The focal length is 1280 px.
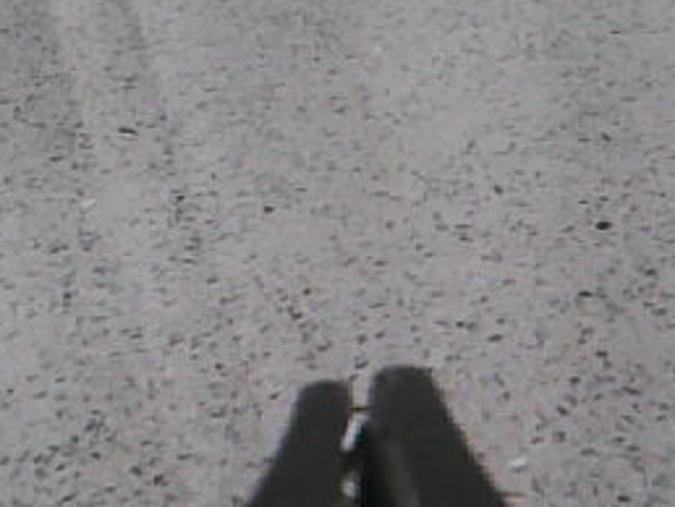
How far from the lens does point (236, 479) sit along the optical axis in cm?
22.3

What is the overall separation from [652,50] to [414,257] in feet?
0.362

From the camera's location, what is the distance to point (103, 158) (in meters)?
0.320

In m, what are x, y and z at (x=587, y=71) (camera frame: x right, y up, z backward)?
(0.065, 0.047, -0.332)

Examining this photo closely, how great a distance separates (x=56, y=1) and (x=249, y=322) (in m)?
0.192

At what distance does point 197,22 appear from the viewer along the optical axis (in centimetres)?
38.5

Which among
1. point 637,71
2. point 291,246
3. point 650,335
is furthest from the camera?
point 637,71

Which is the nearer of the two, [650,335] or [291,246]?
[650,335]

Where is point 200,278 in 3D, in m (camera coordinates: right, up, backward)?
(-0.029, -0.005, -0.273)

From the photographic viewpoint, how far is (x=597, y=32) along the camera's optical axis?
35.1 centimetres

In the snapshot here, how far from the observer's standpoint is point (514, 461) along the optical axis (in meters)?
0.220

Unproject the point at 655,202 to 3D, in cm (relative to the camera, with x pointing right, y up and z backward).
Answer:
(6.9, 1.1, -27.8)

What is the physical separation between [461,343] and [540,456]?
33 millimetres

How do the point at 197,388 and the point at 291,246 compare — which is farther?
the point at 291,246

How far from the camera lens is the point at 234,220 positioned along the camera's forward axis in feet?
0.950

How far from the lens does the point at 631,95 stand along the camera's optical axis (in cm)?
31.9

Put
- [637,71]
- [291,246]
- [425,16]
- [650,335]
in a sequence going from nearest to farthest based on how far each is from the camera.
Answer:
[650,335] < [291,246] < [637,71] < [425,16]

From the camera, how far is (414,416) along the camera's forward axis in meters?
0.106

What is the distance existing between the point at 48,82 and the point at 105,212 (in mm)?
78

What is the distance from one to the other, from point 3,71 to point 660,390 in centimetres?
21.9

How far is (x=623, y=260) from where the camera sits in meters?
0.263

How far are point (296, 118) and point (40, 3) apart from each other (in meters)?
0.126
